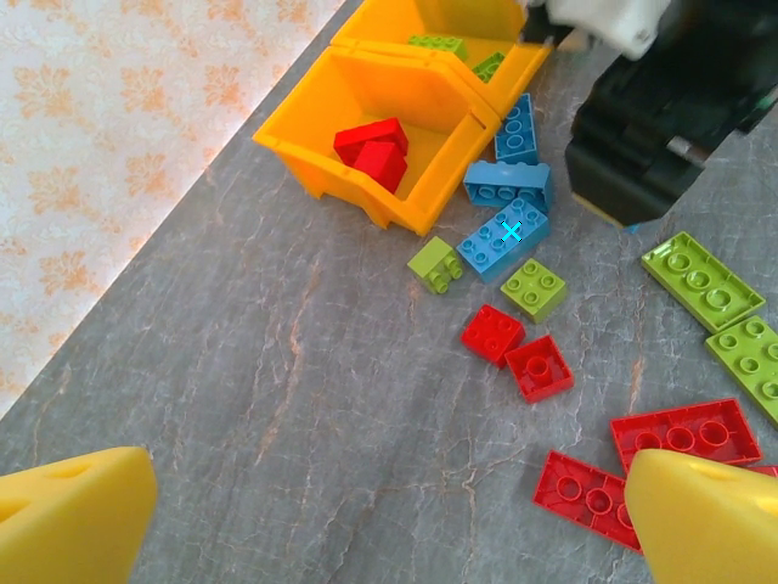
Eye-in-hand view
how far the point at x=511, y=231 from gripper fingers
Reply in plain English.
Measured from the fingertips, the point at x=511, y=231 is 28.7 cm away.

